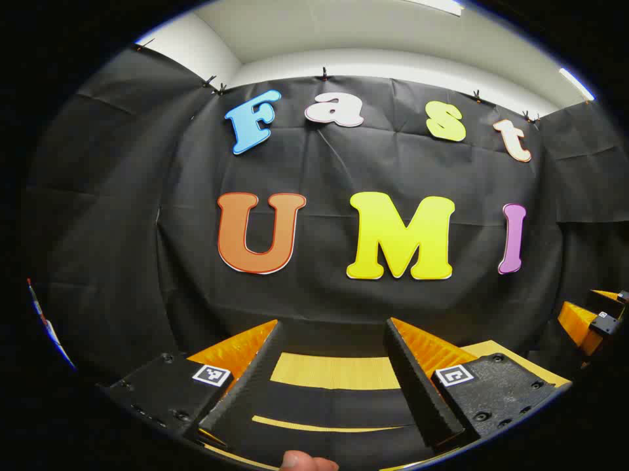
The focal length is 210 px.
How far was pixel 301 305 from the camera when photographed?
0.610 meters

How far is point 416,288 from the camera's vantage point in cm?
56.3

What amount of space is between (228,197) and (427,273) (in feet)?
2.413

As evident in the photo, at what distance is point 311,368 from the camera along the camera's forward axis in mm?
534

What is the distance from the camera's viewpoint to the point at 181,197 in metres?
0.687

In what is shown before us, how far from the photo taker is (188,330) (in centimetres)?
64.9

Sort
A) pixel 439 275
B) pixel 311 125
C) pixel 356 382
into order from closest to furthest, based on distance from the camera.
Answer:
pixel 356 382
pixel 439 275
pixel 311 125

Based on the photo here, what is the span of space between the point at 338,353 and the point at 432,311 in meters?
0.340

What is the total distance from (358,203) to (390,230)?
141mm

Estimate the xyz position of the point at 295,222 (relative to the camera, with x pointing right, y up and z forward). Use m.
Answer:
(-0.062, 0.046, 0.661)

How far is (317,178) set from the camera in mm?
691

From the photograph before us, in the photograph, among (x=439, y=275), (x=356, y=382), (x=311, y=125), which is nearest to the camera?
(x=356, y=382)

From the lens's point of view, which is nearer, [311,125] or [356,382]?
[356,382]

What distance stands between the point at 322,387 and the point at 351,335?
0.211 metres

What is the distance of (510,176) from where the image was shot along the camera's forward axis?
0.614m

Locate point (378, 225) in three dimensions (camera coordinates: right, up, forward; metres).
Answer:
(0.196, 0.036, 0.625)

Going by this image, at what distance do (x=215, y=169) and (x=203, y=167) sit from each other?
0.179ft

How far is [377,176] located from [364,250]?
0.969ft

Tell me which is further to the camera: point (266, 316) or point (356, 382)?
point (266, 316)

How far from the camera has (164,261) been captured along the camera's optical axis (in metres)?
0.656

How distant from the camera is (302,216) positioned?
2.181 feet

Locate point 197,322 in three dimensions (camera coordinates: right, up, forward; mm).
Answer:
(-461, -368, 653)

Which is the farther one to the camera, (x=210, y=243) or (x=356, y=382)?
(x=210, y=243)
